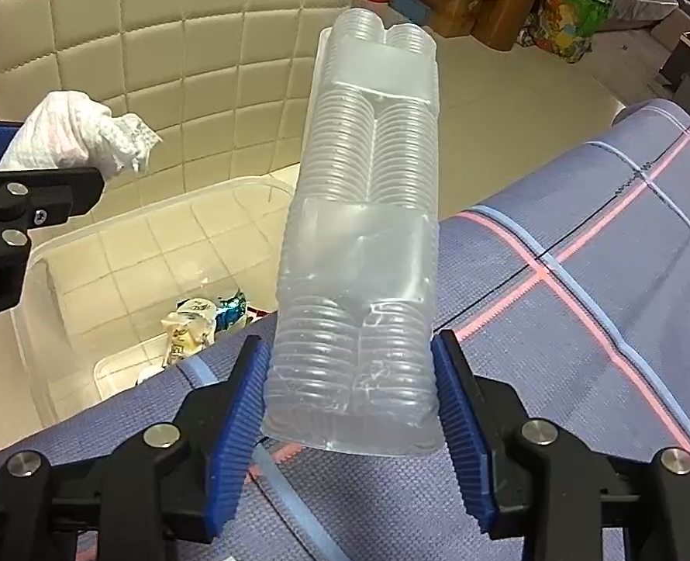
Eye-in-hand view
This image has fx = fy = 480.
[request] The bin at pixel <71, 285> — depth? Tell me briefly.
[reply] Estimated at 46.8 cm.
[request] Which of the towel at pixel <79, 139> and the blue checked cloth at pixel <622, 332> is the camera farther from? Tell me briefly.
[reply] The blue checked cloth, by depth.
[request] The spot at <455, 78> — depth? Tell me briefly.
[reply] About 178.1 cm from the camera.
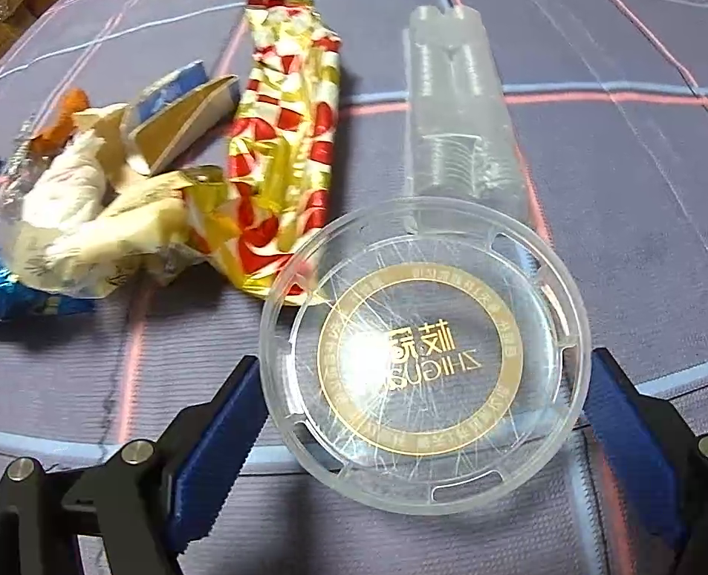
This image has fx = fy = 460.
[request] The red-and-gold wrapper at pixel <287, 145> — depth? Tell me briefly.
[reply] Estimated at 20.1 cm.
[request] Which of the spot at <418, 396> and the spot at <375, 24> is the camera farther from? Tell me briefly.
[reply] The spot at <375, 24>, by depth.
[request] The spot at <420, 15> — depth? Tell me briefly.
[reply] About 23.8 cm from the camera.
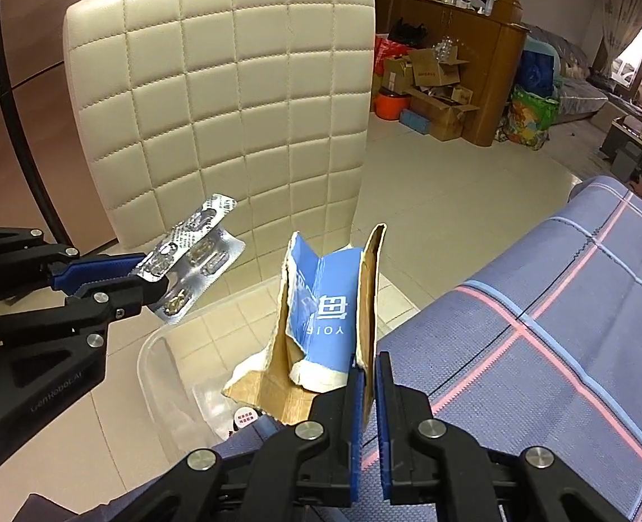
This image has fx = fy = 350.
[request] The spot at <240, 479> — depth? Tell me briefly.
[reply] Estimated at 6.7 cm.
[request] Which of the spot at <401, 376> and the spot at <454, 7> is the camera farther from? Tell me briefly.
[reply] The spot at <454, 7>, by depth.
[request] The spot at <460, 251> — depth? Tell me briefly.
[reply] About 135.9 cm from the camera.
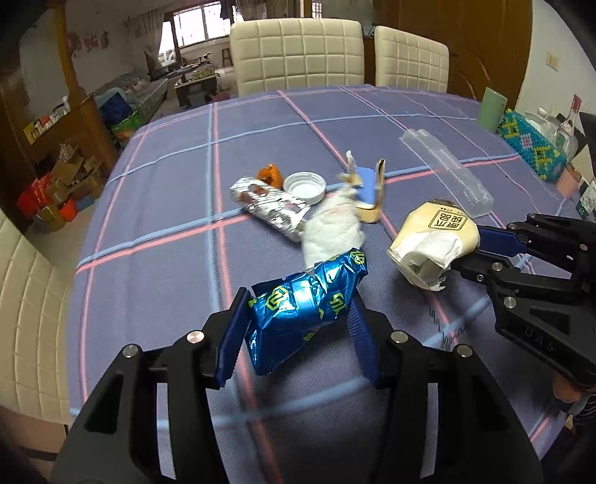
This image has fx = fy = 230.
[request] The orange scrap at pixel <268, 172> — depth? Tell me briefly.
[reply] Estimated at 21.3 cm.
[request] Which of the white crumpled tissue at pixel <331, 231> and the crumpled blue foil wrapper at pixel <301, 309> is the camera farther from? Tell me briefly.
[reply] The white crumpled tissue, by depth.
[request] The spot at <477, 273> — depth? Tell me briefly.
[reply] About 9.8 cm from the camera.
